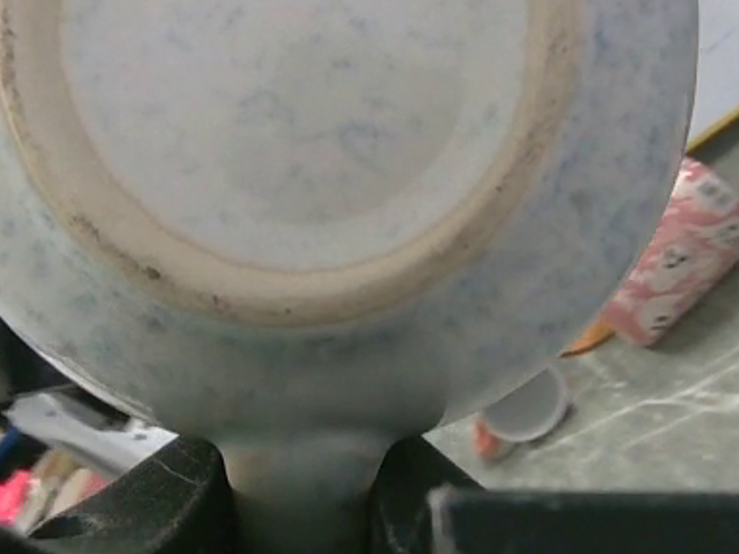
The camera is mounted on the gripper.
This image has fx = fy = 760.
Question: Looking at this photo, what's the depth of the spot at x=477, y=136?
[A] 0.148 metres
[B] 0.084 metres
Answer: [B] 0.084 metres

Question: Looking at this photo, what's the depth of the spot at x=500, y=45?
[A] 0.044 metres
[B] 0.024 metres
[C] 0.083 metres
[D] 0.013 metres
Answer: [C] 0.083 metres

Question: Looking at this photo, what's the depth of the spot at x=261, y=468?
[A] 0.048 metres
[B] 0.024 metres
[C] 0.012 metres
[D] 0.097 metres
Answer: [D] 0.097 metres

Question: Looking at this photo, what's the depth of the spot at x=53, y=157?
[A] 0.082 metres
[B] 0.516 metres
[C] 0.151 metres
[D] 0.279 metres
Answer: [A] 0.082 metres

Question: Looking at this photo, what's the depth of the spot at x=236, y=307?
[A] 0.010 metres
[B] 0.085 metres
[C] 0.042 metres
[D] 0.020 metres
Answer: [B] 0.085 metres

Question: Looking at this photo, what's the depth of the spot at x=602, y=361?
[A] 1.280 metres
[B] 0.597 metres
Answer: [B] 0.597 metres

